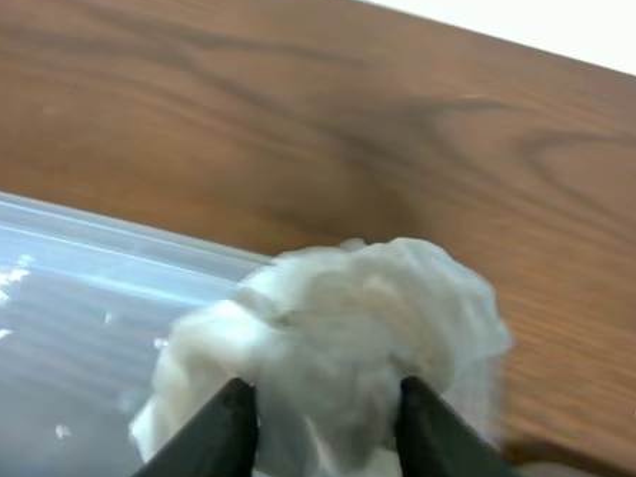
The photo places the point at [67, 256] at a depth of 11 inches.
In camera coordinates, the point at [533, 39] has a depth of 14 inches.
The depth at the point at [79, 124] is 13 inches.
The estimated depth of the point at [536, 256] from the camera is 12 inches.
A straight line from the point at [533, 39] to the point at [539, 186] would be 5 inches long.
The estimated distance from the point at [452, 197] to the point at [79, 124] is 10 inches.
